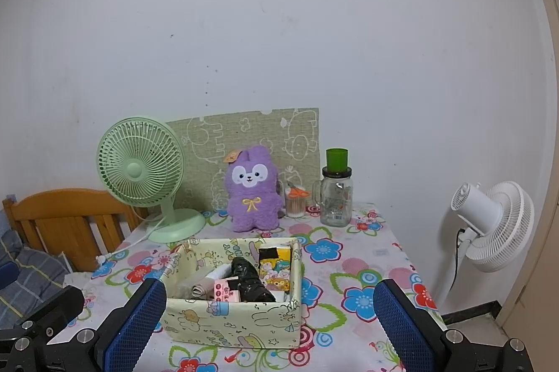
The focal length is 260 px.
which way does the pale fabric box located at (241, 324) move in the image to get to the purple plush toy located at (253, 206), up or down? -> Up
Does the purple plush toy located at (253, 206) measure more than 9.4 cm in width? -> Yes
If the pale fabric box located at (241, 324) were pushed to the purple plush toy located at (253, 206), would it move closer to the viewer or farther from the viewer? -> Farther
